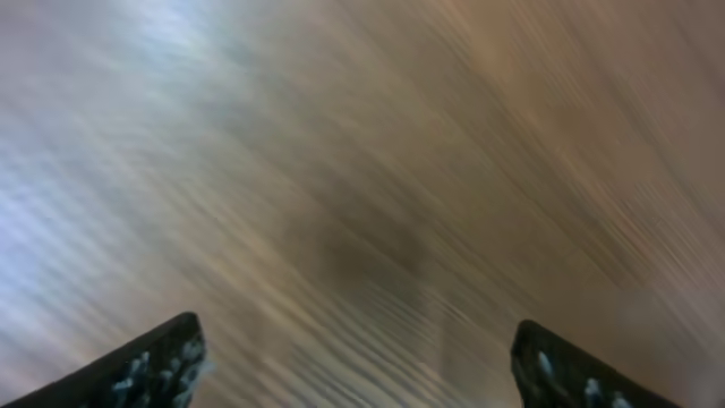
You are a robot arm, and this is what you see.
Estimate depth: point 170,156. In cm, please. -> Somewhere near 14.3 cm.
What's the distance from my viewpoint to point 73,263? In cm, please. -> Its depth is about 13.8 cm.
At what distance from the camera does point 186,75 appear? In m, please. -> 0.140 m.
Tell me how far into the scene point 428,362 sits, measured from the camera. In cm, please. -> Point 428,362 sits about 18.7 cm away.
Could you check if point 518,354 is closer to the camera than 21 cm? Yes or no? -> Yes.
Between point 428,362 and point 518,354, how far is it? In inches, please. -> Roughly 4.1 in.
